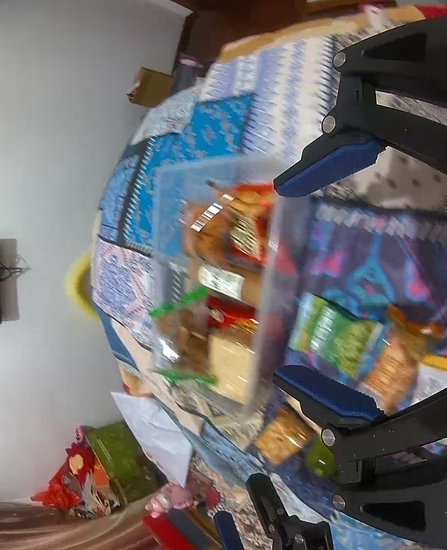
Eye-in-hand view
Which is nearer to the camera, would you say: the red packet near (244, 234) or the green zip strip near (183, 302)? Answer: The red packet is closer.
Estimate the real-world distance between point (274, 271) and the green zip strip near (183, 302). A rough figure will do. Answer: It's about 134 mm.
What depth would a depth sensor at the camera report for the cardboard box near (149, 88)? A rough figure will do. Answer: About 935 mm from the camera.
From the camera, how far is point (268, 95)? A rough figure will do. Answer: Maybe 242 mm.
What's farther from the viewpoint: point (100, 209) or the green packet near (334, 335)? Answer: Point (100, 209), by depth.
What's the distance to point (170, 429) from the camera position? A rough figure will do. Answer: Somewhere near 729 mm.
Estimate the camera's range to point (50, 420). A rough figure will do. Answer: I'd say 1095 mm.
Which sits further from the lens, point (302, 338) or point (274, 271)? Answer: Point (302, 338), it's more distant.
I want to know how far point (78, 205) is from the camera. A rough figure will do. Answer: Its depth is about 1108 mm.
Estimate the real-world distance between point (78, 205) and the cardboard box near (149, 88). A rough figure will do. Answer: About 698 mm, straight-line.
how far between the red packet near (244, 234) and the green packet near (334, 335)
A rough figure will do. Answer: My estimate is 130 mm.
